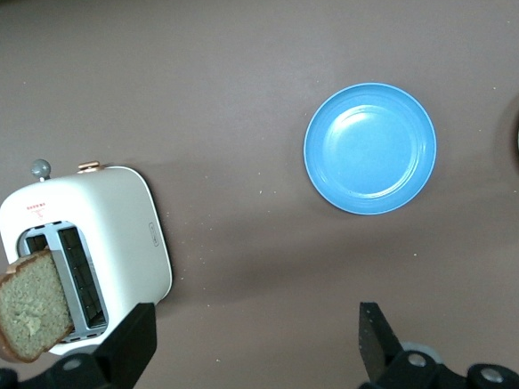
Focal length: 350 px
right of the claw: the toaster near [94, 217]? Write 1 for yes and 0 for no. 0
Work out how far left or right the blue plate near [369, 148] is from the claw. No need to be exact. 15 cm to the right
What advance is still needed to bring the fingertips level with the toaster near [94, 217]? No need to be exact. 24 cm
